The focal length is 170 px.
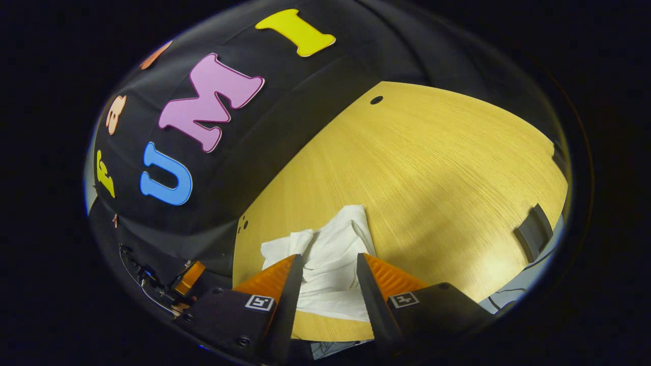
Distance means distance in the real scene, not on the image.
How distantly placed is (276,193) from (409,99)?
2.071 feet

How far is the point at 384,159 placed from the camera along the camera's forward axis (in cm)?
33.7

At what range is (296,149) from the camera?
67.0cm

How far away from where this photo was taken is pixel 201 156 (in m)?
0.488

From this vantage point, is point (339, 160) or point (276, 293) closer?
point (276, 293)

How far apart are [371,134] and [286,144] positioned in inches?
14.22

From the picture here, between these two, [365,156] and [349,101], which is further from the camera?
[349,101]

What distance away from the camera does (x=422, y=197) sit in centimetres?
22.9

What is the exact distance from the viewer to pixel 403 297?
6.2 cm

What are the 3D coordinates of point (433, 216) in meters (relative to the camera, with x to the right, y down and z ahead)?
(0.158, 0.049, 0.200)

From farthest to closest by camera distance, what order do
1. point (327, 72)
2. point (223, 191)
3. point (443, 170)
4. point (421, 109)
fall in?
point (223, 191), point (327, 72), point (421, 109), point (443, 170)

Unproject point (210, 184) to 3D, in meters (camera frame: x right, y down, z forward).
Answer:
(-0.512, -0.014, 0.585)

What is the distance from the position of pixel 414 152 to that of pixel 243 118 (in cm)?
54.6

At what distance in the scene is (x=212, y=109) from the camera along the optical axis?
1.272ft

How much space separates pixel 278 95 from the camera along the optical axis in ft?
1.527

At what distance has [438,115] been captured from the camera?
0.911ft

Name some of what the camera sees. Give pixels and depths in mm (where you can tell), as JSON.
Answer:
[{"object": "trousers", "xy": [330, 254], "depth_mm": 249}, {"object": "table", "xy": [432, 163], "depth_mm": 245}, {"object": "dark bracket", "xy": [531, 231]}]

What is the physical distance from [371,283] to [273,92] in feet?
1.995
